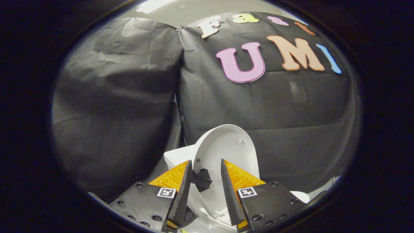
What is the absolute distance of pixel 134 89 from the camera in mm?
421

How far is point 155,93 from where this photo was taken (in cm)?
54.0

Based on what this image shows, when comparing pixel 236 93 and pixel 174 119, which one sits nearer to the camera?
pixel 236 93

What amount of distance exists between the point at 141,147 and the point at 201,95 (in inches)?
20.69

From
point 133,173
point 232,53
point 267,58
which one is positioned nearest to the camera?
point 133,173

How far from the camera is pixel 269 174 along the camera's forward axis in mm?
523

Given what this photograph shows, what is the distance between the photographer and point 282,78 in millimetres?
432

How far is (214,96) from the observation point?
662 millimetres

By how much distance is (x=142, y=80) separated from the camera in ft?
1.479

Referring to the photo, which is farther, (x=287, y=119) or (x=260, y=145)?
(x=260, y=145)

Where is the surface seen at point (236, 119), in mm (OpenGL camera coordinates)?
(163, 6, -618)

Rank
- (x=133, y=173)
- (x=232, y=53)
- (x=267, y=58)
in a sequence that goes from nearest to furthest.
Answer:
1. (x=133, y=173)
2. (x=267, y=58)
3. (x=232, y=53)

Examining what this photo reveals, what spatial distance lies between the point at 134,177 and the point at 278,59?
1066mm

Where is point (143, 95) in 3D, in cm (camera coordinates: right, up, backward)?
(-35.3, 15.4, -47.2)

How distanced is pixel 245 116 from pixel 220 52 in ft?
1.738

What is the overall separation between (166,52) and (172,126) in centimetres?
63.2

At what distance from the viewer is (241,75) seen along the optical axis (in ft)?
1.840

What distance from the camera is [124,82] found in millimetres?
360

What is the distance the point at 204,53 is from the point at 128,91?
24.06 inches

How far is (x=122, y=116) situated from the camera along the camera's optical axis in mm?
372

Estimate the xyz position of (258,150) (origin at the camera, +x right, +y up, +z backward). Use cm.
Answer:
(29.6, -19.9, -55.8)

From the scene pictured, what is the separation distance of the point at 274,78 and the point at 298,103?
0.679 ft

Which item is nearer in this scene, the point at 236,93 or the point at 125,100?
the point at 125,100
